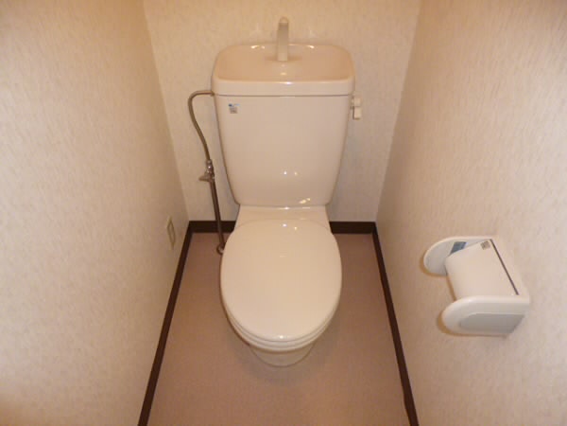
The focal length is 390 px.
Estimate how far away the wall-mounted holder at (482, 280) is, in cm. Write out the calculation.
Edge pixels: (424, 253), (527, 312)
Actual size ≈ 22.6 cm
Apparent size = √((527 − 424)² + (312 − 253)²) = 119 px
Distance from the camera = focal length × actual size ÷ apparent size = 390 × 22.6 ÷ 119 = 74.1 cm
